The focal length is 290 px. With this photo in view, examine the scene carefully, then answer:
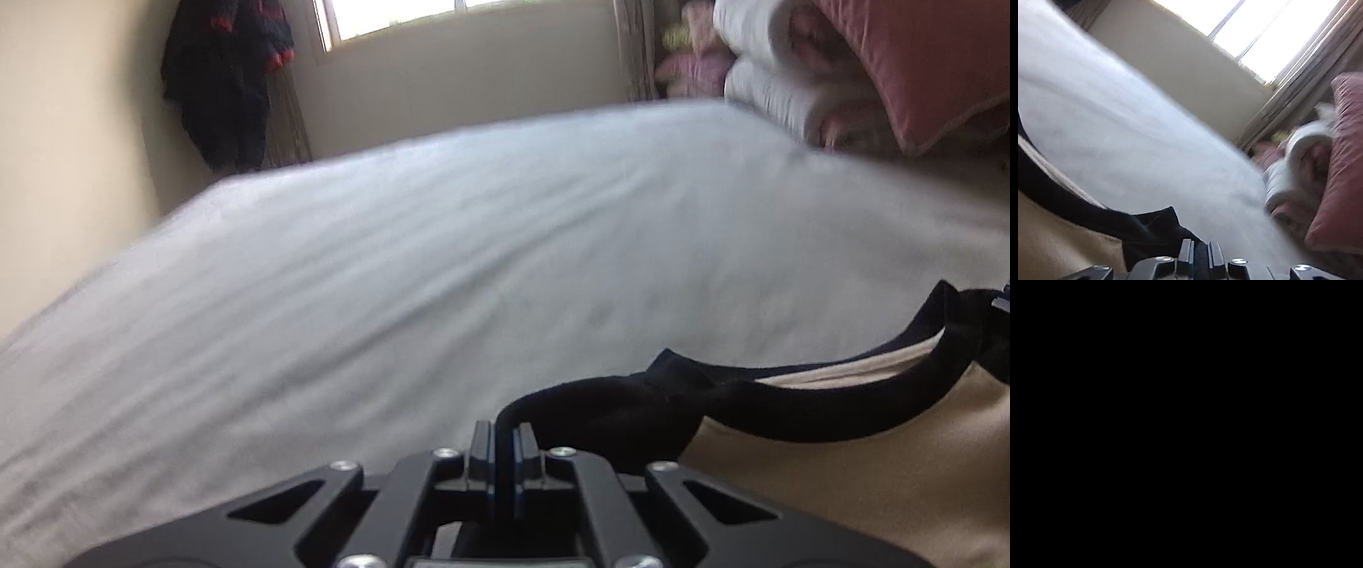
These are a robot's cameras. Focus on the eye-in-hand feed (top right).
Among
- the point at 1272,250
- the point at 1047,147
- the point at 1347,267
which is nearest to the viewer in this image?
the point at 1047,147

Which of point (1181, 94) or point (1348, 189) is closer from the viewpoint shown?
point (1348, 189)

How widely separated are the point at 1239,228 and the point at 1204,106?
5.996 feet

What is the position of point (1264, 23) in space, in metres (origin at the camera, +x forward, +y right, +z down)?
(2.228, 0.600, -0.985)

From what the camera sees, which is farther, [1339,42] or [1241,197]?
[1339,42]

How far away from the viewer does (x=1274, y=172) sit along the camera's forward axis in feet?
2.97

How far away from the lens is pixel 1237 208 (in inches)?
19.16

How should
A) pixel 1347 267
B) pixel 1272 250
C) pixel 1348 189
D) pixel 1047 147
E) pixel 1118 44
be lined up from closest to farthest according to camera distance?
1. pixel 1047 147
2. pixel 1272 250
3. pixel 1348 189
4. pixel 1347 267
5. pixel 1118 44

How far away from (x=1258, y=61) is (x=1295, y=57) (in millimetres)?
303

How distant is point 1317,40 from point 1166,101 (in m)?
1.62

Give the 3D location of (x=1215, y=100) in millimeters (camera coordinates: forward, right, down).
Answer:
(2177, 186, -297)

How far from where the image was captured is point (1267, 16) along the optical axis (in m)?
2.22

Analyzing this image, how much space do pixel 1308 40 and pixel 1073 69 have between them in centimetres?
216.0

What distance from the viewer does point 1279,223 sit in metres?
0.60

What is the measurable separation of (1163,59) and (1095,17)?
709 mm

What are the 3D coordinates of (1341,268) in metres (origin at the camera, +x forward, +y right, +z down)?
(0.563, 0.357, 0.294)

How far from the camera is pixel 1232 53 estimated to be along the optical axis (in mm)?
2280

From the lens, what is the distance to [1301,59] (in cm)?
205.6

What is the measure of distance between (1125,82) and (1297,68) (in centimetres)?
155.9

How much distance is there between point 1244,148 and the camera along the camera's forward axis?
6.598 feet

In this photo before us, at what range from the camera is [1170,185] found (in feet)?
1.21

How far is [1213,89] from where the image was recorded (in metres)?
2.18
